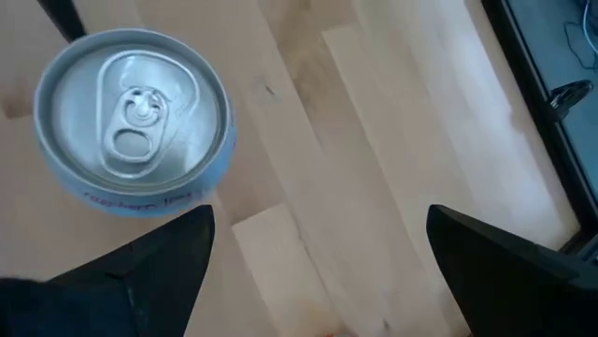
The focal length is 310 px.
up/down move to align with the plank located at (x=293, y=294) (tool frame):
12 centimetres down
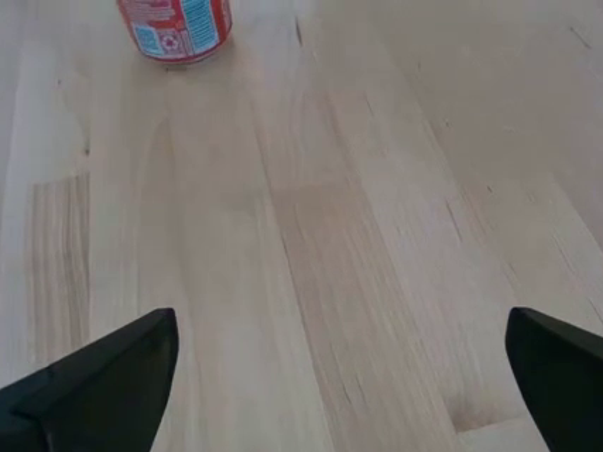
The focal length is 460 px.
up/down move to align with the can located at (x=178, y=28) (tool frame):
8 centimetres up
